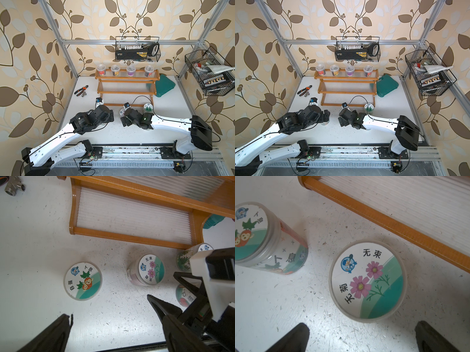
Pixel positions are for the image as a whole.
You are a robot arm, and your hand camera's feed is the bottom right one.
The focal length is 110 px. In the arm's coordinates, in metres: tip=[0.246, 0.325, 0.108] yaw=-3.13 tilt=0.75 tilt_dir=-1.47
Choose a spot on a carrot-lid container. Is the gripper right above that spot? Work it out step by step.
Carrot-lid container: at (245, 236)
Going straight down, the gripper lands at: (361, 326)
Offset right in the picture ~ -0.149 m
Offset up in the picture ~ 0.095 m
Picture right, in the arm's axes = (cos(yaw), sin(yaw)) = (cos(-3.13), sin(-3.13)) = (-1.000, -0.012)
Picture up, in the arm's axes = (-sin(yaw), cos(yaw)) = (0.012, -1.000)
Move = offset right * picture right + offset up * picture up = -0.149 * (-1.000, -0.012) + 0.095 * (0.012, -1.000) = (0.150, -0.093) m
Target = tip + move = (0.246, 0.325) + (0.150, -0.093) = (0.396, 0.232) m
Length of the move = sqrt(0.150**2 + (-0.093)**2) = 0.176 m
Lined up (within 0.02 m)? 0.176 >= 0.02, so no
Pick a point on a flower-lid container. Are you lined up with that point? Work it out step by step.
Flower-lid container: at (367, 279)
Going straight down, the gripper lands at: (361, 326)
Offset right in the picture ~ 0.006 m
Offset up in the picture ~ 0.043 m
Picture right, in the arm's axes = (cos(yaw), sin(yaw)) = (cos(-3.13), sin(-3.13)) = (-1.000, -0.012)
Picture up, in the arm's axes = (-sin(yaw), cos(yaw)) = (0.012, -1.000)
Move = offset right * picture right + offset up * picture up = 0.006 * (-1.000, -0.012) + 0.043 * (0.012, -1.000) = (-0.005, -0.043) m
Target = tip + move = (0.246, 0.325) + (-0.005, -0.043) = (0.241, 0.282) m
Length of the move = sqrt((-0.005)**2 + (-0.043)**2) = 0.043 m
Lined up (within 0.02 m)? 0.043 >= 0.02, so no
